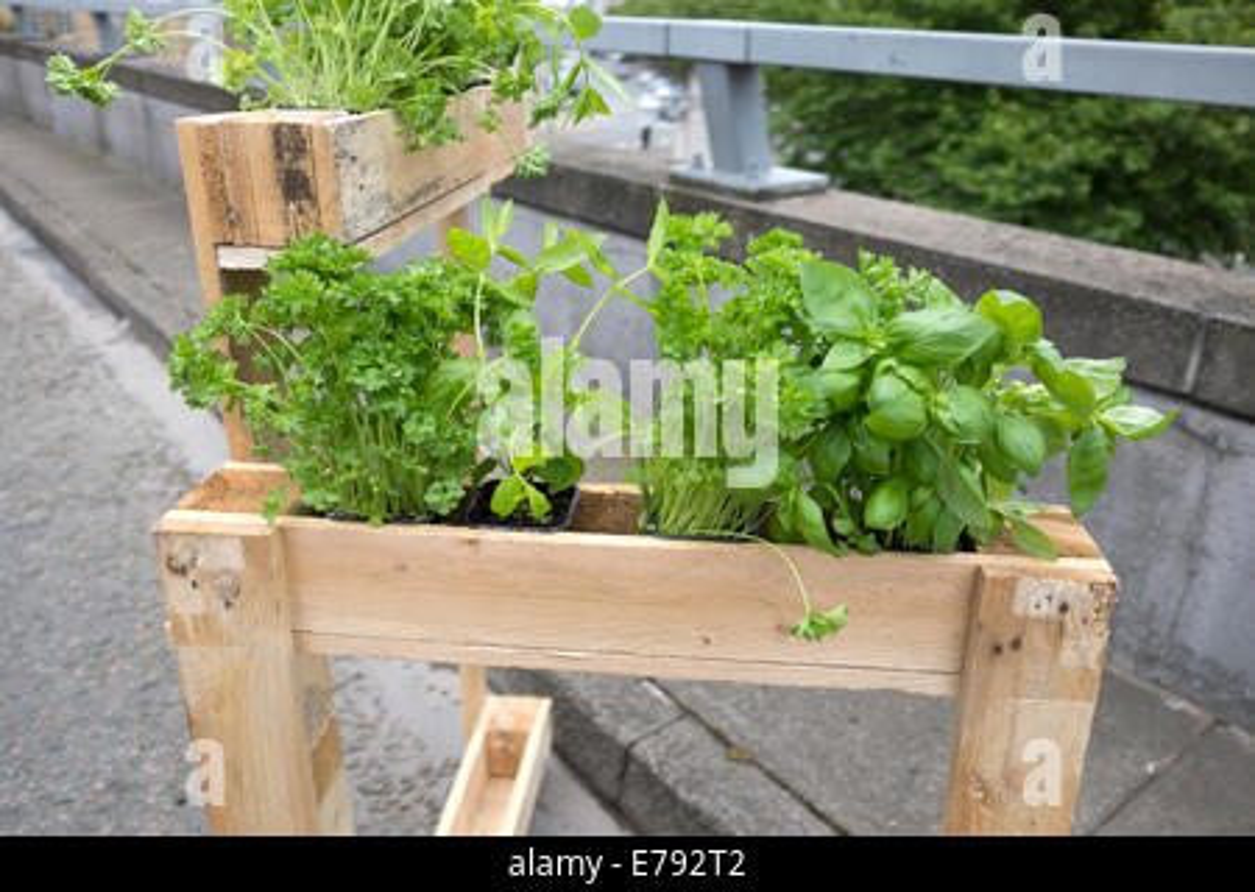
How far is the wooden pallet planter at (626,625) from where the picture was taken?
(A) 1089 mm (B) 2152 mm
(A)
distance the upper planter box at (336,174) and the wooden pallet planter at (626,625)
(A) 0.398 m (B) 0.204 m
(A)
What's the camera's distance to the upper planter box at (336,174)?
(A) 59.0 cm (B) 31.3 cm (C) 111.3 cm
(C)
